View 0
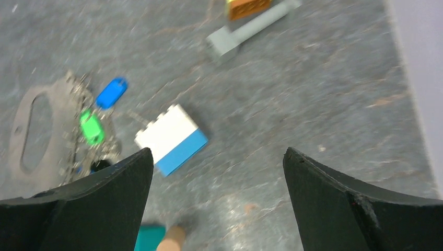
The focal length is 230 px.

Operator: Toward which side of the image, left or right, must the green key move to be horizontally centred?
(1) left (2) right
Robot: 2
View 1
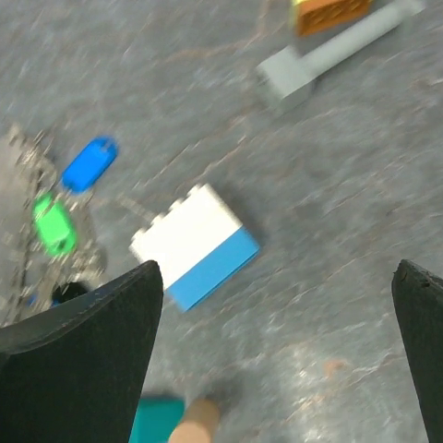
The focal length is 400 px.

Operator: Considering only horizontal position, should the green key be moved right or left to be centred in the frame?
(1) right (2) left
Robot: 1
